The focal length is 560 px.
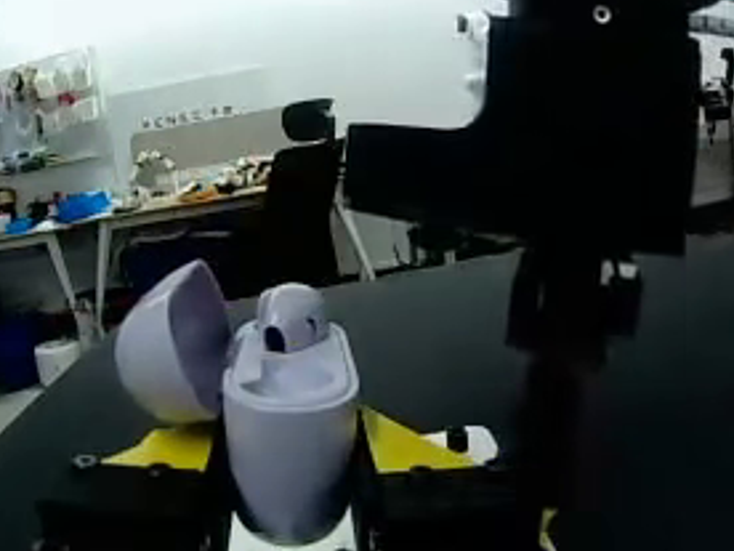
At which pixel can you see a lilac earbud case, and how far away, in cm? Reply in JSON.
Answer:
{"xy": [288, 435], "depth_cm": 9.1}

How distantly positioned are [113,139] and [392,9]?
1.746 m

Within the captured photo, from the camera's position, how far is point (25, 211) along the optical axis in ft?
9.553

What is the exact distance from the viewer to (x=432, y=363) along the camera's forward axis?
40.7cm

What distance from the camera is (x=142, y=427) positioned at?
0.356m

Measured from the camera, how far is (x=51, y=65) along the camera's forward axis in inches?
107.29

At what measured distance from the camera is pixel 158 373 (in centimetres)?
9.6

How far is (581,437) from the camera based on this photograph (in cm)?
28.0

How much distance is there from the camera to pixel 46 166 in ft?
9.387

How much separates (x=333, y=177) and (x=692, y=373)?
72.30 inches

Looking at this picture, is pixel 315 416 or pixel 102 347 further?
pixel 102 347

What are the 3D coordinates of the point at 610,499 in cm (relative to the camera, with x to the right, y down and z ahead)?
(11.2, 10.4, 22.6)

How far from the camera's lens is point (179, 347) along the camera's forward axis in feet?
0.313

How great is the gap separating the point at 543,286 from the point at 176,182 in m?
2.980

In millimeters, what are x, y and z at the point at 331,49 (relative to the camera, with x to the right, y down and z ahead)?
(-180, -1226, 2878)

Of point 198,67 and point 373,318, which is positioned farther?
point 198,67

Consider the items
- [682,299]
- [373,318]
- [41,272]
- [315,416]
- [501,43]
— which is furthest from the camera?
[41,272]

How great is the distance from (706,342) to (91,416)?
449mm
